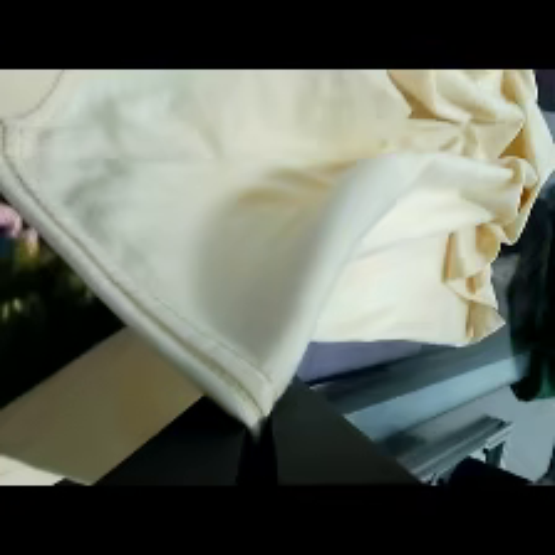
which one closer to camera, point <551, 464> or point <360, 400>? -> Point <360, 400>
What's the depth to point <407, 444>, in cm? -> 61.9 cm
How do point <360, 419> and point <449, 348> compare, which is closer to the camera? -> Point <360, 419>
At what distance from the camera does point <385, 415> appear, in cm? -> 54.6 cm
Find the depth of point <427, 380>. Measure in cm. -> 61.4 cm
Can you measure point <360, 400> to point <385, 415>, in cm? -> 4.4 cm
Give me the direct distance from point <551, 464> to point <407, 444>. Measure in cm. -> 64.7 cm
